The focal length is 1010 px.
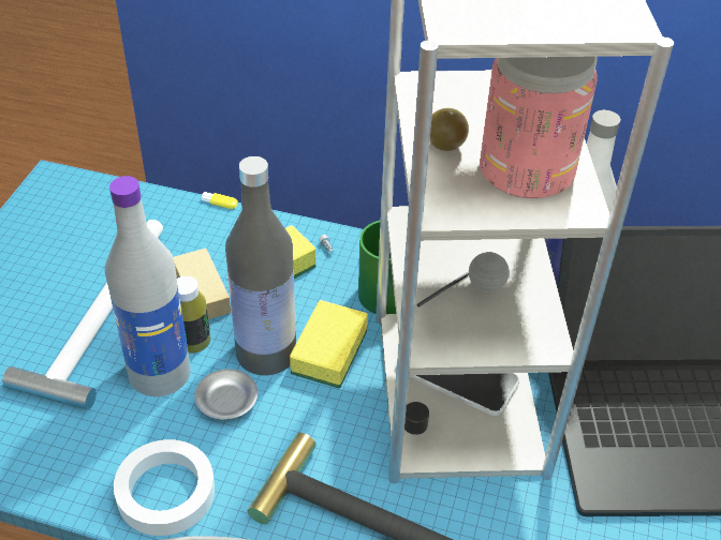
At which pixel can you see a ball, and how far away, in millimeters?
(449,129), 912 millimeters

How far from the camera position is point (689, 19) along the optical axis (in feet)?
4.609

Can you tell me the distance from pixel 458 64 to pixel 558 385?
1.894ft

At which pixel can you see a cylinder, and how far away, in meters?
[416,418], 1.147 meters

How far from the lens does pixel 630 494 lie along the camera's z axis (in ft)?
3.649

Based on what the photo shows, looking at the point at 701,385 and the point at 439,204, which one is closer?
the point at 439,204

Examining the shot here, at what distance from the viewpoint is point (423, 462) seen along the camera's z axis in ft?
3.726

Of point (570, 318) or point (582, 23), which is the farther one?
point (570, 318)

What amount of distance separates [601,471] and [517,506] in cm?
10.4

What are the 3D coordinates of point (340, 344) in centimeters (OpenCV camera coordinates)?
(-2.4, 9.1, 122.5)

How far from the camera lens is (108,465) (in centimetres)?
113.6

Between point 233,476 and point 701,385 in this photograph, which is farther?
point 701,385

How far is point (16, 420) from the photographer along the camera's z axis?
1176 mm

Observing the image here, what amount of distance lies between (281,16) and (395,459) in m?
0.802

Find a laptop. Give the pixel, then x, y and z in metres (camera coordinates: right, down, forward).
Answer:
[693,373], at (0.406, 0.126, 1.236)

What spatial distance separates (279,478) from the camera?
1099mm

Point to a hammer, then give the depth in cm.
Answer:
(69, 357), 121.5 cm

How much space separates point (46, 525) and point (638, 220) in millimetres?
1052

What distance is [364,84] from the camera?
1636 mm

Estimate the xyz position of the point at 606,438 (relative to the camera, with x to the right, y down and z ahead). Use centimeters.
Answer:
(28.3, 19.4, 116.3)

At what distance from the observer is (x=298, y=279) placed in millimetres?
1351
